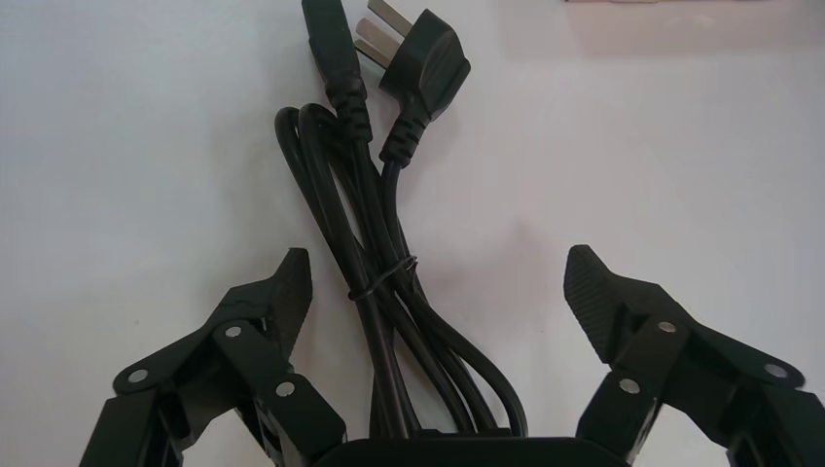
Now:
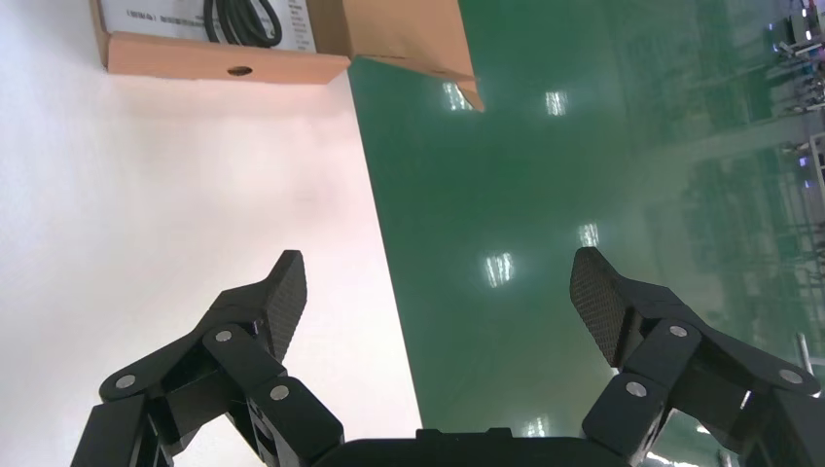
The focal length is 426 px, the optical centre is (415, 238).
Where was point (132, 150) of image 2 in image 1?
[602, 107]
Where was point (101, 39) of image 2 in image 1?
out of view
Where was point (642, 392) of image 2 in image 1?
on the gripper
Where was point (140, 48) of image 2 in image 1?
out of view
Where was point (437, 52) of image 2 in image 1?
out of view
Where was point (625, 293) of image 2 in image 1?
on the gripper
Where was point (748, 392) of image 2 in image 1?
on the gripper
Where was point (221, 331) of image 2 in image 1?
on the gripper
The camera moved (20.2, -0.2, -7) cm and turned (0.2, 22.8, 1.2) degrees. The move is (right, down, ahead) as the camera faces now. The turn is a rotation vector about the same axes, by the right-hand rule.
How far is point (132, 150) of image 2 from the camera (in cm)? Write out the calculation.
Match in image 1: (602, 107)
Lens distortion: small
With the camera's turn undone = (602, 107) rotated by (-0.2, -22.8, -1.2) degrees = (419, 118)
Disparity in x = 419 - 132 = 287 px
Pixels from centre = 419 - 415 = 4 px
Depth = (focal length × move right - pixels from centre × move ahead) / disparity = (426 × 20.2 - 4 × (-7)) / 287 = (8605.2 - (-28)) / 287 = 8633.2 / 287 = 30.1 cm
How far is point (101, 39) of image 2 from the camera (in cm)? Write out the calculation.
Match in image 1: out of view, so can't triangulate
Depth ≈ 27.2 cm
